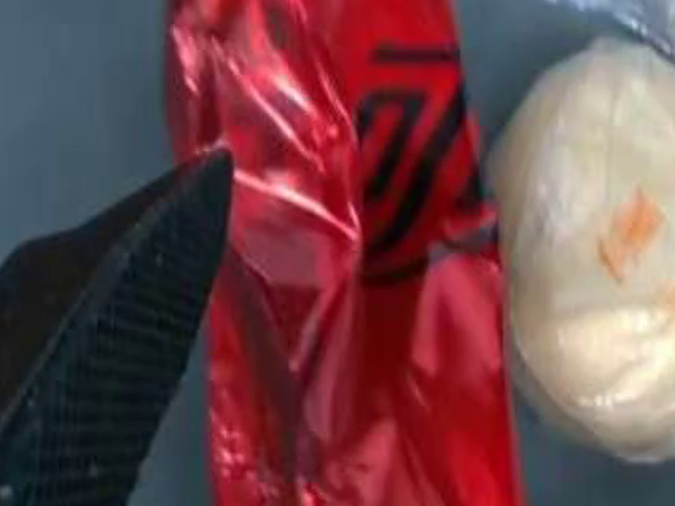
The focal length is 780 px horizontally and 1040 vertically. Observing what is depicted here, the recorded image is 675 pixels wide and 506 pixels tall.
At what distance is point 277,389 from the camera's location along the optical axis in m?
0.151

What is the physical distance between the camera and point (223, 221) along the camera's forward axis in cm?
12.2

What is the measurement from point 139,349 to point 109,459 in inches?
0.40

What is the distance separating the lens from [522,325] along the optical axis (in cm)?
18.4

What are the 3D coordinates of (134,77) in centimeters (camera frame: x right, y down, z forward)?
(-4.6, -3.1, 18.8)

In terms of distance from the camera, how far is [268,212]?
0.152 m

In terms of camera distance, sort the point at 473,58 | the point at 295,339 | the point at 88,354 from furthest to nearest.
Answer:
the point at 473,58 > the point at 295,339 > the point at 88,354

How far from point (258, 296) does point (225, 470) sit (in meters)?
0.026

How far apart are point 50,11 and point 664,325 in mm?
150

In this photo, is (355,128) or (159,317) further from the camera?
(355,128)

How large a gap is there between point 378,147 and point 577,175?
0.162 ft

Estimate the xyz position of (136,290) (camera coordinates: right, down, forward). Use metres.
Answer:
(-0.023, 0.003, 0.097)

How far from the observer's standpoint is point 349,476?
0.151 m

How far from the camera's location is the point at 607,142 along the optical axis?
0.170 m

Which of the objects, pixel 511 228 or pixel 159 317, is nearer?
pixel 159 317

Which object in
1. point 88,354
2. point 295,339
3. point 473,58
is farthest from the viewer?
point 473,58

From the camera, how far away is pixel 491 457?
6.30 inches

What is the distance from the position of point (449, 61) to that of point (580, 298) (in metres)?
0.053

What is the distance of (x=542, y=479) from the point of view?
0.713ft

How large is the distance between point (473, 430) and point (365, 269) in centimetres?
3.3

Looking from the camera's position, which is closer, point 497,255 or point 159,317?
point 159,317

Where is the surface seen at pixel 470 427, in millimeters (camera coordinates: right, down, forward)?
(27, 26, 159)

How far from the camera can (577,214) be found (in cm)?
17.4
